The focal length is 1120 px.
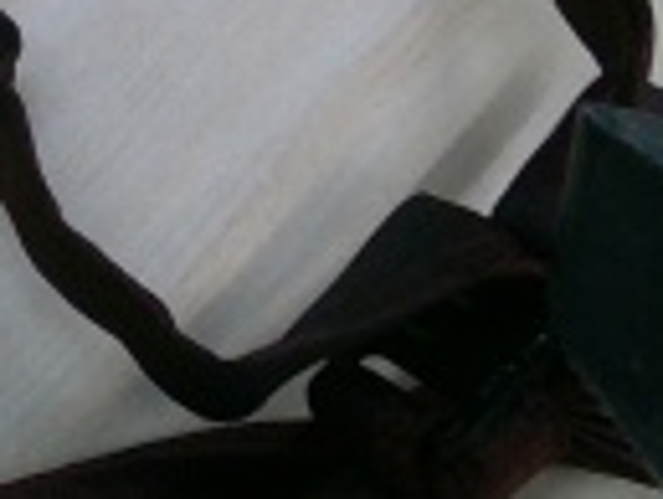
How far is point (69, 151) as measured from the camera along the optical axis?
15.1cm

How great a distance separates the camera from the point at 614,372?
0.097 metres

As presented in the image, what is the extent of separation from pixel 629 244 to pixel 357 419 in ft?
0.150

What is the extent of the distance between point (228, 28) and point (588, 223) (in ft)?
0.259

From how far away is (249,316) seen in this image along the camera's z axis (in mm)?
150

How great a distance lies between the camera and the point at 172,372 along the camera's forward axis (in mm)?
143

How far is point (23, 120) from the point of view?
149mm

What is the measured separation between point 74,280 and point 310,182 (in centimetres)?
3.6

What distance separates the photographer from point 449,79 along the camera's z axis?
166mm

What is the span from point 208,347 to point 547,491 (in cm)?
4.5

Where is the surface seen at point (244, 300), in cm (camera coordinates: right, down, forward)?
(-1.2, 0.7, 15.0)

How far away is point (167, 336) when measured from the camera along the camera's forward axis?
143 mm

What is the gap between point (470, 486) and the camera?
131mm

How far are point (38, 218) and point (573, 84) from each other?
0.262ft

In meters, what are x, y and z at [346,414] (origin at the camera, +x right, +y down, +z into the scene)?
(0.001, 0.018, 0.130)

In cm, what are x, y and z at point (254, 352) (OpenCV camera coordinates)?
(-1.0, 1.3, 14.5)

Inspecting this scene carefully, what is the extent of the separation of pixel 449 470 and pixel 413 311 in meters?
0.023

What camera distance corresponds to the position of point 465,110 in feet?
0.542
